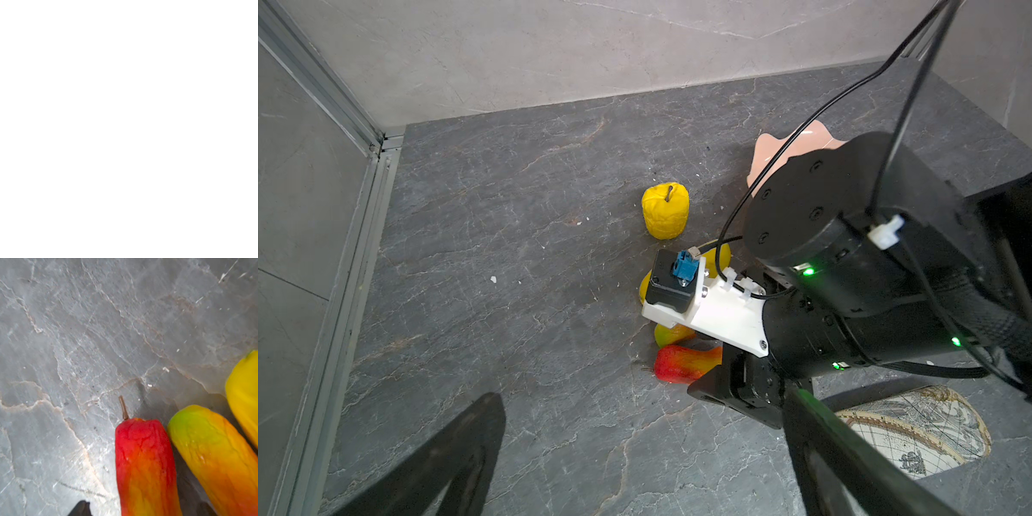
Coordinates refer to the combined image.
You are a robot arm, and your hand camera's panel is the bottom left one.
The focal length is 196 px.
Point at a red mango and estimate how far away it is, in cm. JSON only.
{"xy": [148, 466], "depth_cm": 10.0}
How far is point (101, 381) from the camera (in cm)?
14.3
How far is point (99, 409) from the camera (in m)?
0.142
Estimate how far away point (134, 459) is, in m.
0.100
